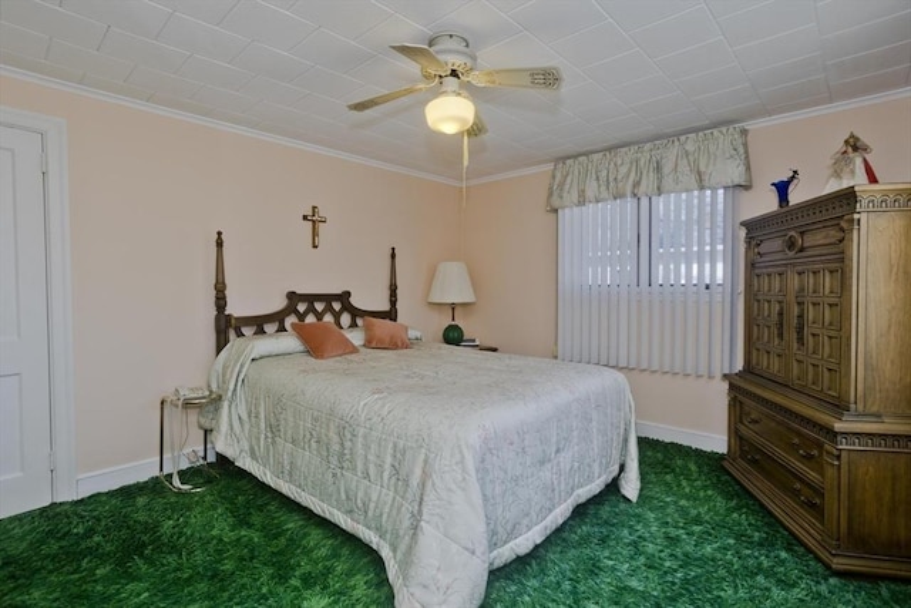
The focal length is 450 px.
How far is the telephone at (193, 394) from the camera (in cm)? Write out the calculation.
Edges: (172, 393), (209, 392)
True size across the line of sight ≈ 24.5 cm
Size in pixels = √((209 - 172)² + (393 - 392)²) = 37 px
Depth = focal length · true size / size in pixels = 450 · 24.5 / 37 = 298.0 cm
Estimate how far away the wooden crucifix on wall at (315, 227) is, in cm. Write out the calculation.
Edges: (306, 213), (318, 248)
True size across the line of sight ≈ 32.5 cm
Size in pixels = √((318 - 306)² + (248 - 213)²) = 37 px
Depth = focal length · true size / size in pixels = 450 · 32.5 / 37 = 395.3 cm
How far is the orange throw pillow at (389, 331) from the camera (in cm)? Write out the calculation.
Edges: (364, 332), (408, 335)
True size across the line of sight ≈ 36.6 cm
Size in pixels = √((408 - 364)² + (335 - 332)²) = 44 px
Depth = focal length · true size / size in pixels = 450 · 36.6 / 44 = 374.3 cm
